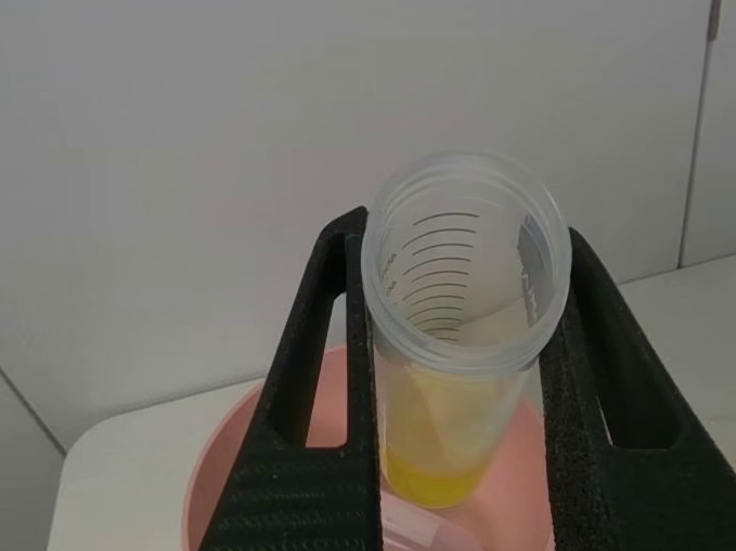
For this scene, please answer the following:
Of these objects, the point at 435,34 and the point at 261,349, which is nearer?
the point at 435,34

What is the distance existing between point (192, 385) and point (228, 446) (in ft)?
0.399

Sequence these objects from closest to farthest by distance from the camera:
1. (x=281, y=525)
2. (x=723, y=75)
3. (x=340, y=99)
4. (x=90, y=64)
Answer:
1. (x=281, y=525)
2. (x=90, y=64)
3. (x=340, y=99)
4. (x=723, y=75)

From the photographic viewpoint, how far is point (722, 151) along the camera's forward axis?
38.0cm

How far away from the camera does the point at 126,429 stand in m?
0.419

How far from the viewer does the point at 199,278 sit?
0.373 m

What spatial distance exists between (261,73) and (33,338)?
7.55 inches

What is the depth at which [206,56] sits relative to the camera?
0.297 meters

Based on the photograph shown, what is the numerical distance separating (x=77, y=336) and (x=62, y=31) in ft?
0.554

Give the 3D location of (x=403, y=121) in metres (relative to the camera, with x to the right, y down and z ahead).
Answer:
(0.017, -0.074, 0.333)

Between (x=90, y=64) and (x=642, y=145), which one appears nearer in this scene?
(x=90, y=64)

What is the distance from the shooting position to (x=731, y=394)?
36.1cm

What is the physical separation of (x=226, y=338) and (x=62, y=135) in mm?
146

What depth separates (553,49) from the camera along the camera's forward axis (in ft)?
1.059

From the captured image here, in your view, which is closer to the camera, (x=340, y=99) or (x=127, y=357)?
(x=340, y=99)

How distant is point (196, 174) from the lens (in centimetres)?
33.2

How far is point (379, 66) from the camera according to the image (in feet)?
1.028

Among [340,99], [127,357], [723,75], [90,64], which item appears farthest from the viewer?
[127,357]

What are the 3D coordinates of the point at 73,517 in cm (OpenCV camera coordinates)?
(-15.8, 13.0, 38.3)

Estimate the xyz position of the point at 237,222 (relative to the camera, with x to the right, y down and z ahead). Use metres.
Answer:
(-0.065, -0.027, 0.354)

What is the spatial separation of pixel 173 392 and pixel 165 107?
0.188m

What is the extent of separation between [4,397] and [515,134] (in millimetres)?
315

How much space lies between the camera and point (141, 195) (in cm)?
33.3
